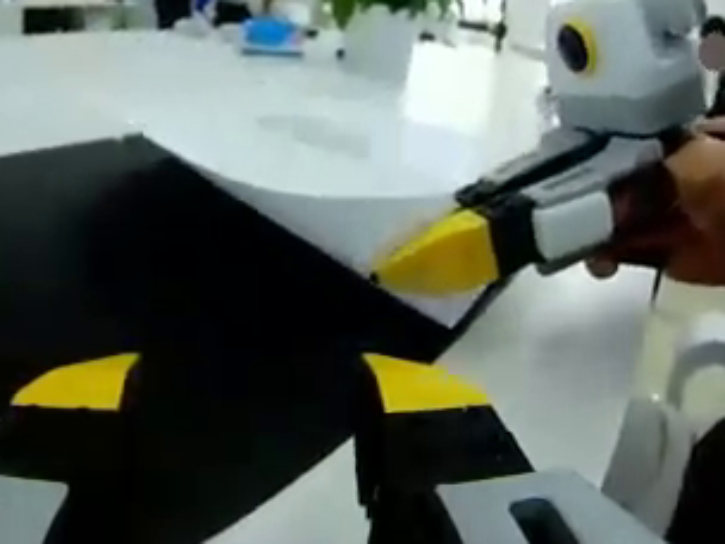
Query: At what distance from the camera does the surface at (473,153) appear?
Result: The camera is 50.2 centimetres from the surface at (473,153).
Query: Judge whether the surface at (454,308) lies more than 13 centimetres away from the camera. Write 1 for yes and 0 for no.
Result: 1
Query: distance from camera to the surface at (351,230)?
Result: 21.3 centimetres or so.
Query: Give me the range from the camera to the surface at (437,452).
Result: Depth: 8.4 centimetres.
